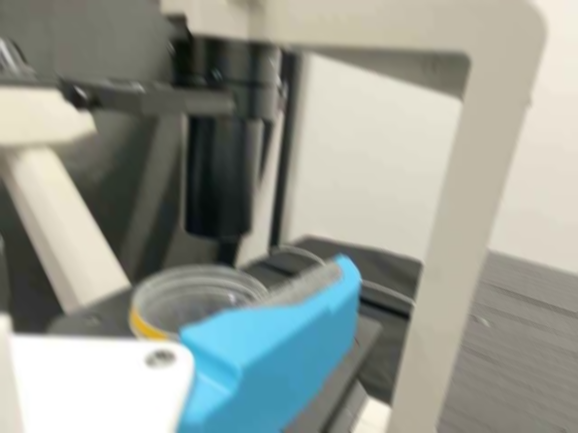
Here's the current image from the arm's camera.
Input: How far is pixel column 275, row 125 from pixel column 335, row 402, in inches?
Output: Roughly 37.7 inches
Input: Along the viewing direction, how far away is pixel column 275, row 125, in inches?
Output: Roughly 44.2 inches
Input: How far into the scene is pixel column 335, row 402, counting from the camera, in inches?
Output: Roughly 9.3 inches
